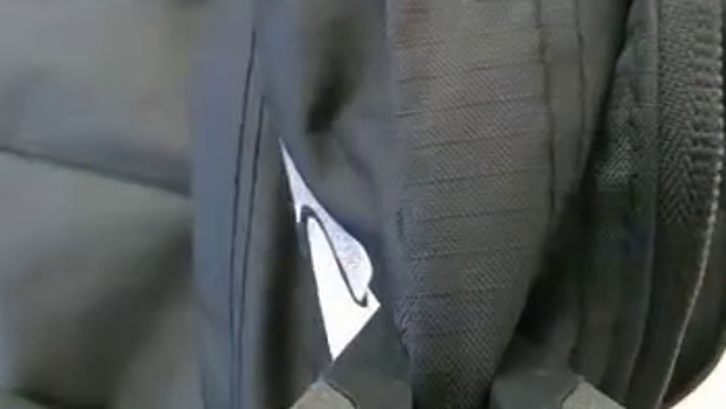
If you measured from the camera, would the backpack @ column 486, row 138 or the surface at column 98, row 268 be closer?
the backpack @ column 486, row 138

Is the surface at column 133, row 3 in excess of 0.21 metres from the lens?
yes

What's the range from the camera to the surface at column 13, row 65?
0.269 metres

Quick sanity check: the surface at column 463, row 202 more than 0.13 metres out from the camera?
no

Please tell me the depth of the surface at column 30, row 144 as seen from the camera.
0.268 metres

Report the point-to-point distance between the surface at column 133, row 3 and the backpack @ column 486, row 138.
0.234 metres

